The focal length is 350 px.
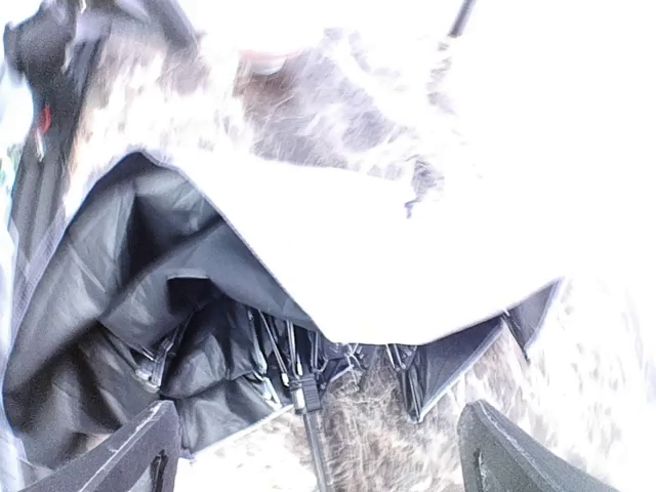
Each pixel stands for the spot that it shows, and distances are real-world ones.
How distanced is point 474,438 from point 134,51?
607mm

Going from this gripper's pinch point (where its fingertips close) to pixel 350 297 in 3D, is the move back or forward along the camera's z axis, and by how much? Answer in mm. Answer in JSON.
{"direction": "forward", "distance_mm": 79}

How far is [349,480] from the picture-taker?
0.761ft

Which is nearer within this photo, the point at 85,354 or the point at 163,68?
the point at 85,354

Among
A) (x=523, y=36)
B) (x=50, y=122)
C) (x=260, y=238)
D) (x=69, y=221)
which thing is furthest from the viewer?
(x=523, y=36)

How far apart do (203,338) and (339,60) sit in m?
0.445

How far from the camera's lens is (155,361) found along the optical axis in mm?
227

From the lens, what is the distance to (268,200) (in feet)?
0.576

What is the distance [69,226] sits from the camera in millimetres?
190

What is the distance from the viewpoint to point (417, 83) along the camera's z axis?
1.627 feet

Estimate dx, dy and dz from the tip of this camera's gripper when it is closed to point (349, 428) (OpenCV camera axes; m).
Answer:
(0.024, 0.092, 0.159)

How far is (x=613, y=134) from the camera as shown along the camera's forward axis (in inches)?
15.71

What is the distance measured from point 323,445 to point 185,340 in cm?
13.4

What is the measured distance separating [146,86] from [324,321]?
16.49 inches

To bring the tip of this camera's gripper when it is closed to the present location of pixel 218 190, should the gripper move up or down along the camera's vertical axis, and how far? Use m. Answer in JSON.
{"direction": "up", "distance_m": 0.080}

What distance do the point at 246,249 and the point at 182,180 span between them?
2.24 inches

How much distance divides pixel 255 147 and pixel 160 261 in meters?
0.230

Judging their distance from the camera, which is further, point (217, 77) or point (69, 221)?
point (217, 77)

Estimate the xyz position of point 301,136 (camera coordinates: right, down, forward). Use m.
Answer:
(-0.020, -0.127, 0.393)

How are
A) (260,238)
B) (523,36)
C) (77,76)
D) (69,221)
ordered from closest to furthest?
(260,238) < (69,221) < (77,76) < (523,36)

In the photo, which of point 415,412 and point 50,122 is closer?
point 415,412

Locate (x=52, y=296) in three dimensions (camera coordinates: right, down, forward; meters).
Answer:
(-0.172, 0.032, 0.181)

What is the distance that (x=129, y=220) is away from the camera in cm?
18.7

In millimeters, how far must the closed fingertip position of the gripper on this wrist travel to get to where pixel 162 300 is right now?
131

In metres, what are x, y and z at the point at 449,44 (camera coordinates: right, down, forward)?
(0.268, -0.414, 0.604)

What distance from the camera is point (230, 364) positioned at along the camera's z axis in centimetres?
25.4

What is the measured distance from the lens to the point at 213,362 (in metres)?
0.248
